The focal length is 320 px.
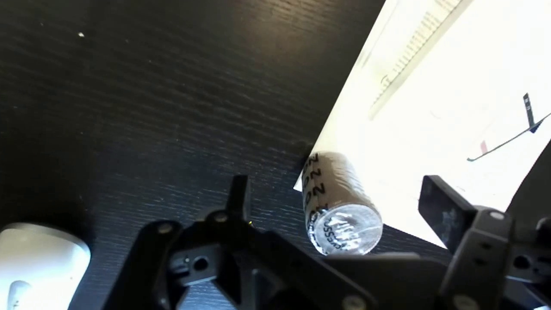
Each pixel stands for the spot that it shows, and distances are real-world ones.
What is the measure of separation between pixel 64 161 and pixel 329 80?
218mm

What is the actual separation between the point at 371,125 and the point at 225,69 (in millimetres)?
136

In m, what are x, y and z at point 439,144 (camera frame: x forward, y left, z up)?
(0.302, -0.155, 0.011)

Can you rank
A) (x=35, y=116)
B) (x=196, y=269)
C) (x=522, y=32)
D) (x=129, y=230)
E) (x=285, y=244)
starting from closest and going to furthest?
(x=285, y=244) → (x=196, y=269) → (x=35, y=116) → (x=129, y=230) → (x=522, y=32)

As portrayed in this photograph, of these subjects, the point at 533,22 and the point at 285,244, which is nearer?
the point at 285,244

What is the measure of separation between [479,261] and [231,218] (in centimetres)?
7.8

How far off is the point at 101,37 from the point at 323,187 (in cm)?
18.9

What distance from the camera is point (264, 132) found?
26.5cm

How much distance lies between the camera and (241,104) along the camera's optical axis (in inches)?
10.04

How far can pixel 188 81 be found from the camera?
0.795 ft

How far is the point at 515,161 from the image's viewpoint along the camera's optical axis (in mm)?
322

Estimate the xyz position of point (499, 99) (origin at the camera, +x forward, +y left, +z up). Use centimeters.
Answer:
(30.1, -21.2, 5.4)

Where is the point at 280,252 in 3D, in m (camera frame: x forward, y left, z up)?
(0.090, -0.001, -0.027)

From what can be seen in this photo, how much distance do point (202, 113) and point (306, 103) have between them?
0.282 feet

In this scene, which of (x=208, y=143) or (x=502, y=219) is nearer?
(x=502, y=219)

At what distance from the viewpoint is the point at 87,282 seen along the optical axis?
27.2 centimetres

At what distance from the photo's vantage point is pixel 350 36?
0.847ft

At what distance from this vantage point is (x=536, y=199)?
34.2cm

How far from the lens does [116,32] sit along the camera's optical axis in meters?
0.224

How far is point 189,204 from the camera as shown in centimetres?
27.0

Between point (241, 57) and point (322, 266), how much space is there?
0.198 meters

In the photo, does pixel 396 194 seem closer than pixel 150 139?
No

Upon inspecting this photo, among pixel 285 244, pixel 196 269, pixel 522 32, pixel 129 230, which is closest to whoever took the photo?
pixel 285 244
